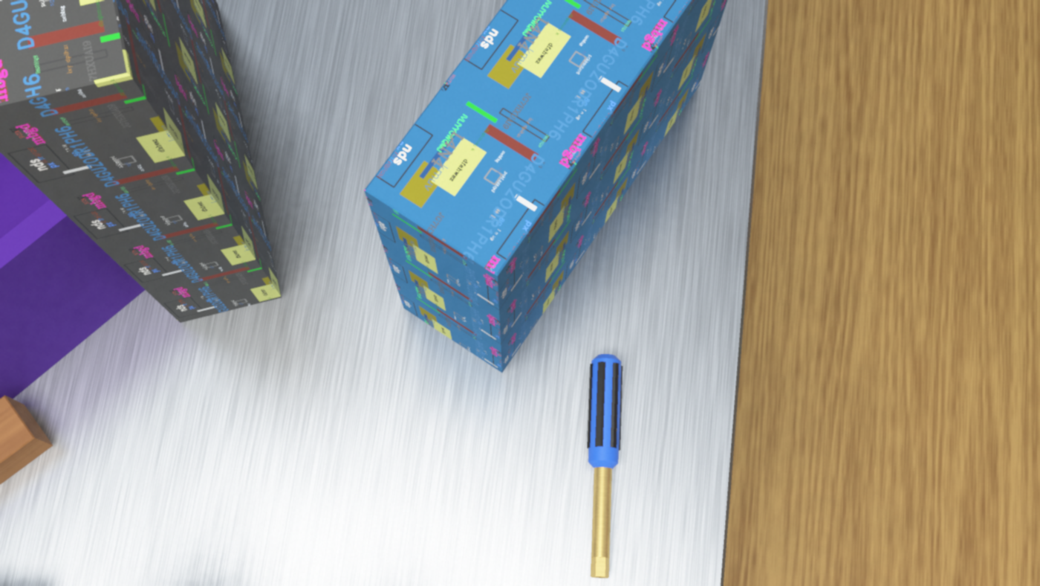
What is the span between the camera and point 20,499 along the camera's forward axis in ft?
2.058

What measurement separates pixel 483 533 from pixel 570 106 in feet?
0.793

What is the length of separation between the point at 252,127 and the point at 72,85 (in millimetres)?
290

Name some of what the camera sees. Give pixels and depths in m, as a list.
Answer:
- box [531, 158]: 0.487 m

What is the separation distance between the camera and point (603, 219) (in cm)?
65.6

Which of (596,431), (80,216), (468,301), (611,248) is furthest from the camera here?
(611,248)

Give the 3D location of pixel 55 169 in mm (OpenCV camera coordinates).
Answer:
(-172, -46, 448)

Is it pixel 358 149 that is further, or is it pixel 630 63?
pixel 358 149

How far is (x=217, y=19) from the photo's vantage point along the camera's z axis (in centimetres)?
68.3

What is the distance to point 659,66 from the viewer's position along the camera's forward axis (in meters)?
0.531

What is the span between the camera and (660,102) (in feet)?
1.955

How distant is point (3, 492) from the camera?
0.628 meters

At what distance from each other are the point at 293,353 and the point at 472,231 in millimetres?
207

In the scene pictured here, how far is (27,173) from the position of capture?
44.5 centimetres

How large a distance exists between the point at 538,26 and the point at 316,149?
21.9 cm

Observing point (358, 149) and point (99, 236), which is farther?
point (358, 149)

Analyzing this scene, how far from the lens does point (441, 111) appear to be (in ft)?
1.616

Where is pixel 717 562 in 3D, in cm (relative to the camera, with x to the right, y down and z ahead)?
(10.2, 13.8, 62.0)
